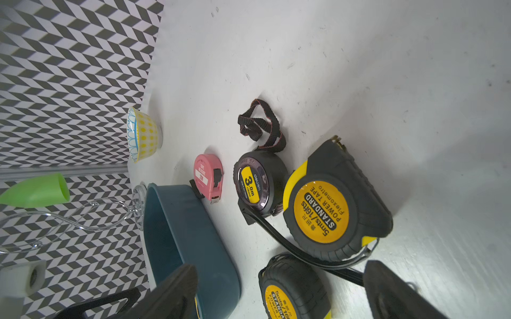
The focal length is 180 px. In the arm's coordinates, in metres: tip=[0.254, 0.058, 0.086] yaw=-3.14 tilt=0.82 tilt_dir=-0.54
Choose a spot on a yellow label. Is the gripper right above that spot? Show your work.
Yellow label: at (322, 213)
Going straight down, the gripper lands at: (313, 239)
Offset right in the picture ≈ 0.005 m
Offset up in the picture ≈ 0.019 m
Picture right, in the arm's axes = (cos(yaw), sin(yaw)) = (cos(-3.14), sin(-3.14)) = (-1.000, -0.002)
Picture up, in the arm's axes = (-sin(yaw), cos(yaw)) = (0.002, -1.000)
Move = offset right × picture right + offset up × picture up = 0.005 × (-1.000, -0.002) + 0.019 × (0.002, -1.000) = (-0.005, -0.019) m
New position = tip + move = (0.254, 0.058) + (-0.005, -0.019) = (0.249, 0.039) m
Distance to move = √((-0.005)² + (-0.019)²) = 0.01965 m
Lined up (within 0.02 m)? 0.01965 < 0.02, so yes
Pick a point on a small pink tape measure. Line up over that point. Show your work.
Small pink tape measure: at (208, 170)
Going straight down, the gripper lands at: (313, 239)
Offset right in the picture ≈ -0.170 m
Offset up in the picture ≈ 0.032 m
Picture right, in the arm's axes = (cos(yaw), sin(yaw)) = (cos(-3.14), sin(-3.14)) = (-1.000, -0.002)
Picture up, in the arm's axes = (-sin(yaw), cos(yaw)) = (0.002, -1.000)
Move = offset right × picture right + offset up × picture up = -0.170 × (-1.000, -0.002) + 0.032 × (0.002, -1.000) = (0.170, -0.032) m
New position = tip + move = (0.254, 0.058) + (0.170, -0.032) = (0.424, 0.026) m
Distance to move = √(0.170² + (-0.032)²) = 0.173 m
Already lined up (within 0.02 m)? 0.173 ≥ 0.02, so no
